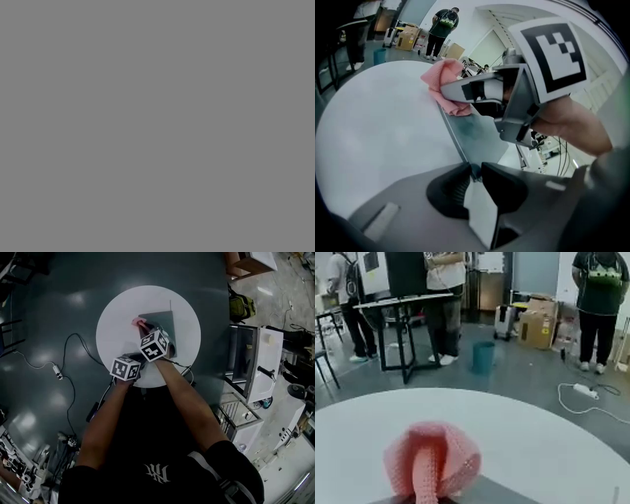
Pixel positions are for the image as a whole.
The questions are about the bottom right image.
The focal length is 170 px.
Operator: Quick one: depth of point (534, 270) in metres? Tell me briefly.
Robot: About 3.32m.
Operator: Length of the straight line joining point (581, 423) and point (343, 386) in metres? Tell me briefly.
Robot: Somewhere around 2.31m.
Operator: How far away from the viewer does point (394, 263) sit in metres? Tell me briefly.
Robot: About 1.09m.
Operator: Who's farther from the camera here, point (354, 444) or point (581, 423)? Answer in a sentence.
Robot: Point (581, 423) is farther.
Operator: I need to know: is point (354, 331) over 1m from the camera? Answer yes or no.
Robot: Yes
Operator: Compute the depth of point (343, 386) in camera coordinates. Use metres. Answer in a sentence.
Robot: That's 1.58m.
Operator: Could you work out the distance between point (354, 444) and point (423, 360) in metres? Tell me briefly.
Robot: Just about 2.05m.
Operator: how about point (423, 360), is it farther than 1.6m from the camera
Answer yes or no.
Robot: Yes
